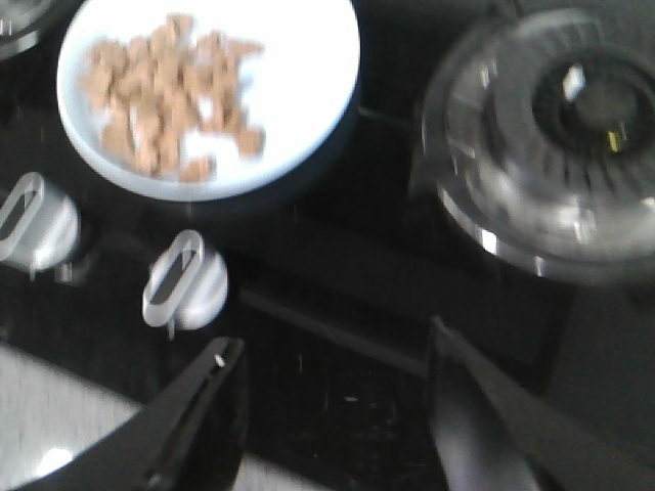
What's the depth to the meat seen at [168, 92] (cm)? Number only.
31.4

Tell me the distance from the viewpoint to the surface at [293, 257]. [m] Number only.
0.286

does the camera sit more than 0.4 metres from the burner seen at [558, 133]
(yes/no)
no

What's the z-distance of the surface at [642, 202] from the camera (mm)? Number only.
257

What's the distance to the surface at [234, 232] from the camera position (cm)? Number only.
29.4

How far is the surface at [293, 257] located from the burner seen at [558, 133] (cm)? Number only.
15.7

